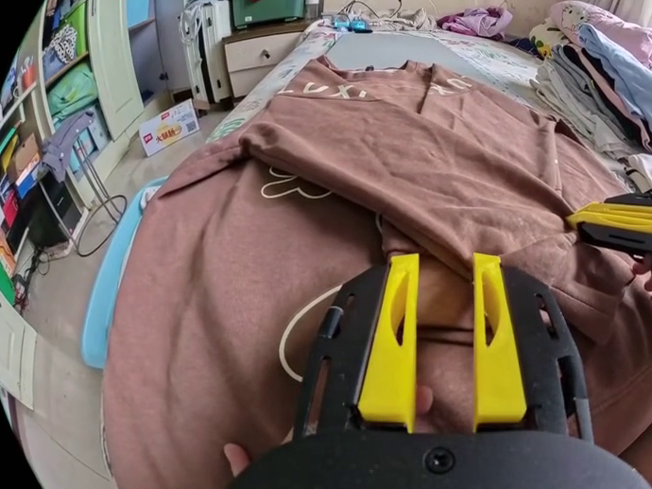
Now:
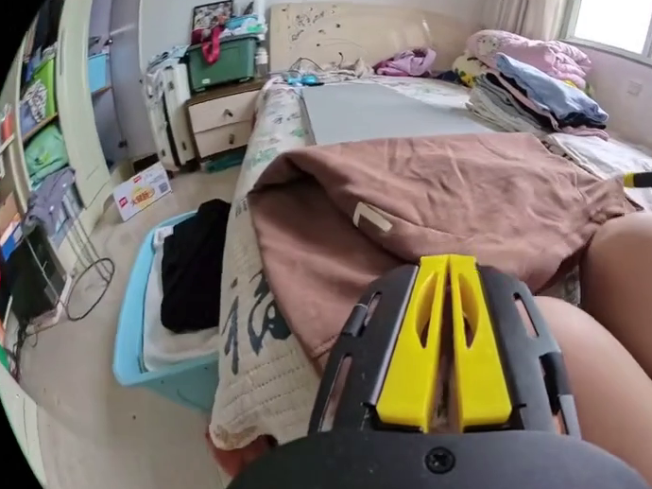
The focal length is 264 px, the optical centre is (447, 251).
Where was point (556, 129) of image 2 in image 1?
[645, 146]
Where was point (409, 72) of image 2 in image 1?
[477, 31]
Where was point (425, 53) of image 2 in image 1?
[501, 14]
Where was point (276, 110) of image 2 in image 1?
[295, 58]
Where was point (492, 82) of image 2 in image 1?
[570, 59]
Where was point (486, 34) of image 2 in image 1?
[573, 5]
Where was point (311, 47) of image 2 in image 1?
out of view
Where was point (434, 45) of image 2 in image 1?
[512, 7]
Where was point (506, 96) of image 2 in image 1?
[586, 81]
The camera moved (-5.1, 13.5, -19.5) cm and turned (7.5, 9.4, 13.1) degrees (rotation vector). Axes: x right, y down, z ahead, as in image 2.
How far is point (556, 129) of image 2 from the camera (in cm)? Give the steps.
Match in image 1: (645, 146)
Lens distortion: too large to triangulate
Estimated depth ≈ 71.2 cm
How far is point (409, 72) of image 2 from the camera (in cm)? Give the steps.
Match in image 1: (477, 31)
Lens distortion: too large to triangulate
Estimated depth ≈ 170.8 cm
